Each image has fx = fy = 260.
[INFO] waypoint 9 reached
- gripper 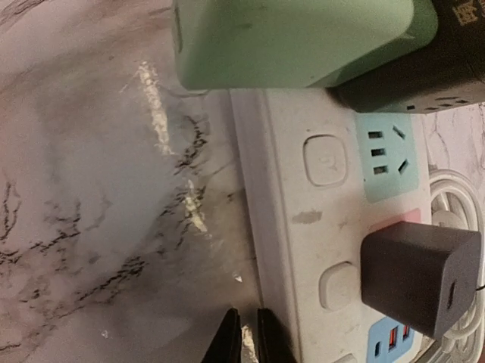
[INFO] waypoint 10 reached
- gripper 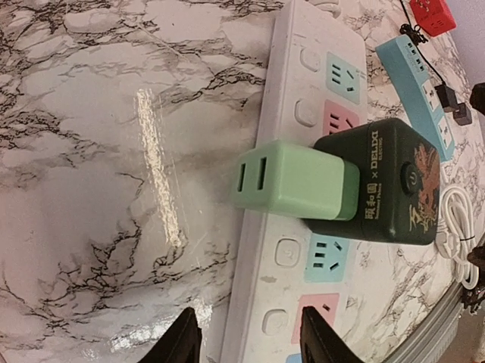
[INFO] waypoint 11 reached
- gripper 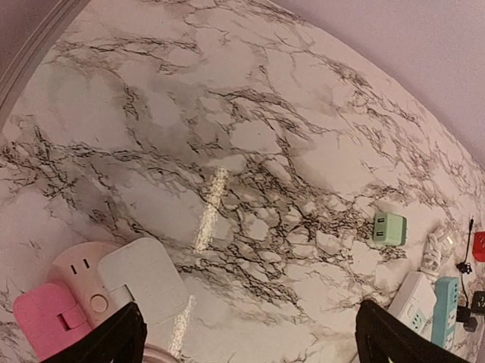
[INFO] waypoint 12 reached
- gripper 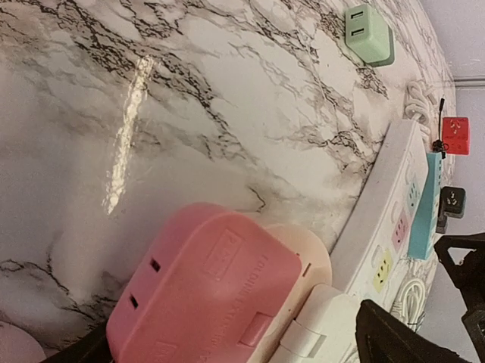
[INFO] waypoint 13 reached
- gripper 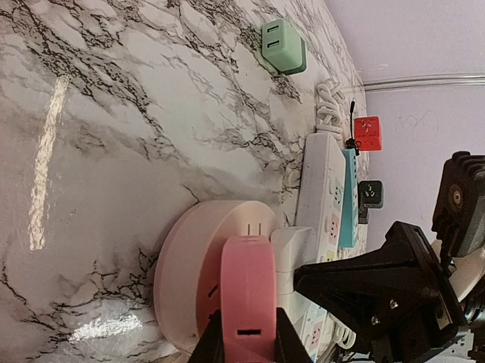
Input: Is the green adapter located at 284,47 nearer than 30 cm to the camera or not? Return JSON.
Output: {"estimate": true}
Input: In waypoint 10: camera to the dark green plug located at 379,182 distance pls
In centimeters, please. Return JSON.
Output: {"estimate_cm": 9.8}
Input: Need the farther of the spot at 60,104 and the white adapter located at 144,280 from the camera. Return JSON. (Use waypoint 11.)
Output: {"estimate": "spot at 60,104"}
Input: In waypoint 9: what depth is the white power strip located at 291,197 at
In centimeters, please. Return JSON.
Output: {"estimate_cm": 7.2}
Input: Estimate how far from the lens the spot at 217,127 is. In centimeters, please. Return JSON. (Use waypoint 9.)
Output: {"estimate_cm": 9.4}
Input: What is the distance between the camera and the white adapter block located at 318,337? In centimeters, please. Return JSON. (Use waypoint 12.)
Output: {"estimate_cm": 11.0}
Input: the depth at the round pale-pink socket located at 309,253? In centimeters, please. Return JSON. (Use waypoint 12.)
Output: {"estimate_cm": 11.9}
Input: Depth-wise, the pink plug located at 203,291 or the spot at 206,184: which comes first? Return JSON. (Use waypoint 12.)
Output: {"estimate": "pink plug located at 203,291"}
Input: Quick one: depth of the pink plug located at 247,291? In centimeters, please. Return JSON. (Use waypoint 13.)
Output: {"estimate_cm": 7.2}
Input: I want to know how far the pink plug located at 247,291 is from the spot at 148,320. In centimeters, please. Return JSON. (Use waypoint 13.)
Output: {"estimate_cm": 7.9}
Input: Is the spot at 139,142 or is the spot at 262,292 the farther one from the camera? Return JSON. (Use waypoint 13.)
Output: {"estimate": "spot at 139,142"}
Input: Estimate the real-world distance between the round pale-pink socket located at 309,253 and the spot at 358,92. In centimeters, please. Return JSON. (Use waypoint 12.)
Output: {"estimate_cm": 14.6}
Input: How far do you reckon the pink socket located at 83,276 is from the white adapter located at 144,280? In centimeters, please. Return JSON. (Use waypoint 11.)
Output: {"estimate_cm": 5.4}
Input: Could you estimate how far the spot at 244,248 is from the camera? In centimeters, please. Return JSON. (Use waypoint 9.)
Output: {"estimate_cm": 9.8}
